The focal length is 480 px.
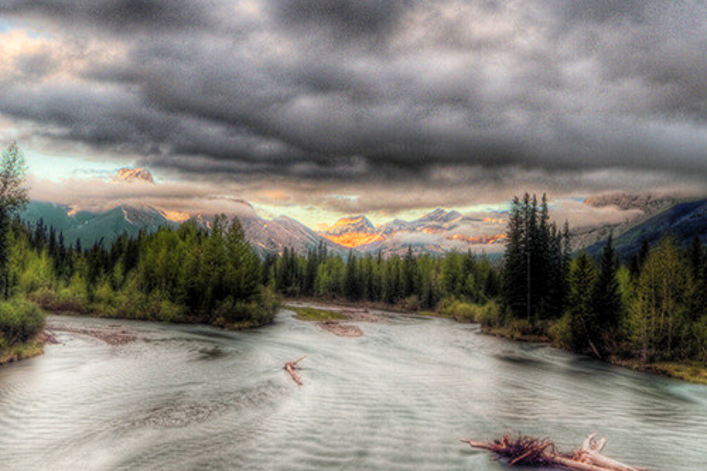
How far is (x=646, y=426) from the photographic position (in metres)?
24.4

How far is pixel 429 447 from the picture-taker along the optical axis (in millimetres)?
18278

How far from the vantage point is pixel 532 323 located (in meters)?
78.2

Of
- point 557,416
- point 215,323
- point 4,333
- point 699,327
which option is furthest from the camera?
point 215,323

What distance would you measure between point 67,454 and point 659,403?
33.5m

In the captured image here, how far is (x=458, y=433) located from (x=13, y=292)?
5400 centimetres

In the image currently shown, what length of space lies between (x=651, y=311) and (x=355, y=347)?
3106 centimetres

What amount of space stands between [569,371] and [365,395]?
80.8 ft

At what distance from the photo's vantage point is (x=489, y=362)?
155 feet

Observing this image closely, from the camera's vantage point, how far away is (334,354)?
48.6 metres

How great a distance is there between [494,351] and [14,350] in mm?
49390

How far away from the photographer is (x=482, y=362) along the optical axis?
46922 mm

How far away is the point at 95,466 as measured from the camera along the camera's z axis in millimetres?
14835

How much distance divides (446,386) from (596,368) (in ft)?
75.4

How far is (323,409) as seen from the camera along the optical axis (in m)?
24.5

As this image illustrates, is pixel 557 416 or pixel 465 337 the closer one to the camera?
pixel 557 416

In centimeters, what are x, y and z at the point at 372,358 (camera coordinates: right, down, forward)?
(173, 1228, 4658)

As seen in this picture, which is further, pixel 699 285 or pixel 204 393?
pixel 699 285

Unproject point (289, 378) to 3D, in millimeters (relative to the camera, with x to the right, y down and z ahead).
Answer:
(-4675, 10301, 33227)

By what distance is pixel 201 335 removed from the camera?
2347 inches

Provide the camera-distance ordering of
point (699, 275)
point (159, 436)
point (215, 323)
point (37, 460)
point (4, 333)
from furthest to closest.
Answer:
point (215, 323)
point (699, 275)
point (4, 333)
point (159, 436)
point (37, 460)

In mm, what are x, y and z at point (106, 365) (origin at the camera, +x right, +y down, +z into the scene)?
(-19273, 10216, 35199)

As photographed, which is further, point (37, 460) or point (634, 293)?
point (634, 293)
